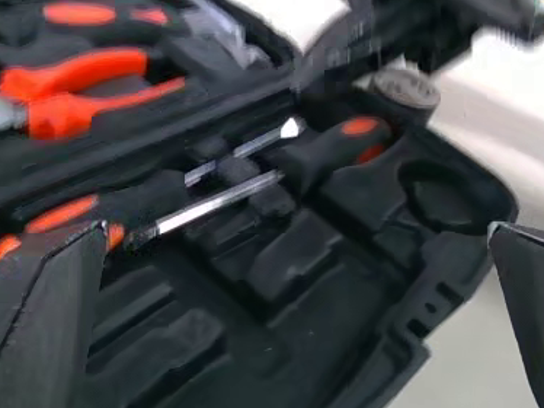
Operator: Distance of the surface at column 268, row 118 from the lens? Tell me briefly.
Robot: In camera coordinates, the surface at column 268, row 118 has a depth of 11.8 inches.
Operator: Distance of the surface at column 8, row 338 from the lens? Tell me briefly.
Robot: In camera coordinates, the surface at column 8, row 338 has a depth of 2.5 inches.
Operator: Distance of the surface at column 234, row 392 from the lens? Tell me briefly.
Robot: In camera coordinates, the surface at column 234, row 392 has a depth of 7.3 inches.
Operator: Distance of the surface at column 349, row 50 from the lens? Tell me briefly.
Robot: In camera coordinates, the surface at column 349, row 50 has a depth of 9.6 inches.
